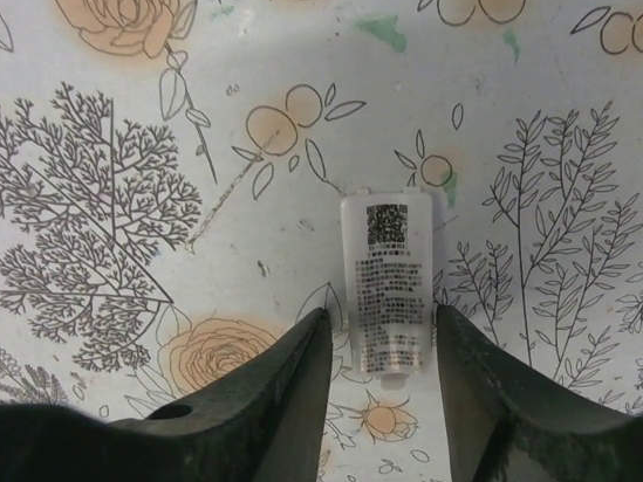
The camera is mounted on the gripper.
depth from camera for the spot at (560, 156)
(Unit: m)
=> 0.123 m
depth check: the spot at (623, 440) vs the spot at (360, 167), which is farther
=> the spot at (360, 167)
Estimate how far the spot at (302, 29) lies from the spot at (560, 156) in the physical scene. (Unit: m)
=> 0.070 m
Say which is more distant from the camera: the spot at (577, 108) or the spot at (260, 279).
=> the spot at (260, 279)
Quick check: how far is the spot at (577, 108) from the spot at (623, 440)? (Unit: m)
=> 0.103 m
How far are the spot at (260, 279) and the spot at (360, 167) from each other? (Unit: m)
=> 0.043 m
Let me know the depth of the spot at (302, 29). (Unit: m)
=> 0.114 m
